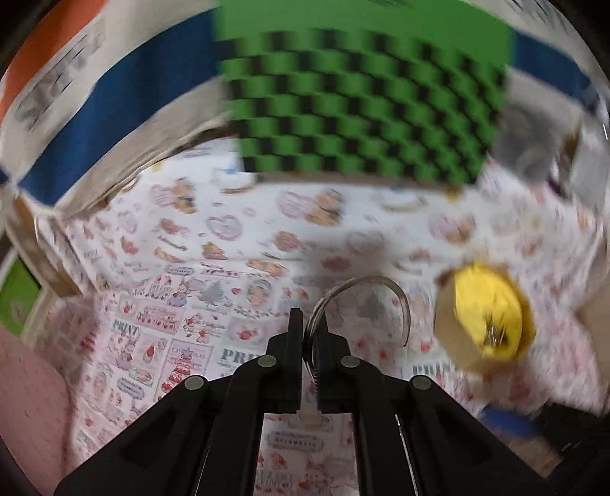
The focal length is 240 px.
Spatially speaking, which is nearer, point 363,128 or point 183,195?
point 363,128

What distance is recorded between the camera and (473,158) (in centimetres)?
11.7

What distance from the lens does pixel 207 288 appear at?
252 millimetres

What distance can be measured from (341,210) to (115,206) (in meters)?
0.25

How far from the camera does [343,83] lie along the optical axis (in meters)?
0.10

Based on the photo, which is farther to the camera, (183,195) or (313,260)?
(313,260)

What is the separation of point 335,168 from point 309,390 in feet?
0.56

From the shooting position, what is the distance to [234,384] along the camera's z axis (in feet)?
0.22

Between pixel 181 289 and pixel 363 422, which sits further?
pixel 181 289

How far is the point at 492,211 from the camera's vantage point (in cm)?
16.3

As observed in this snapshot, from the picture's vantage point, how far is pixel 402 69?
8.6 centimetres

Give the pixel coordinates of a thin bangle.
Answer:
(366, 301)

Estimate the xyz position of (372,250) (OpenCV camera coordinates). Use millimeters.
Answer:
(65, -5, 215)

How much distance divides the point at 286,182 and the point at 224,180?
5.2 cm

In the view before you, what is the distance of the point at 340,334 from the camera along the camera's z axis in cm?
20.9

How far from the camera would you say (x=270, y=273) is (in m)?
0.26

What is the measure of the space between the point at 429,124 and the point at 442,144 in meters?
0.02

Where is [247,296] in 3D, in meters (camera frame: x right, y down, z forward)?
(-0.060, 0.044, 0.243)
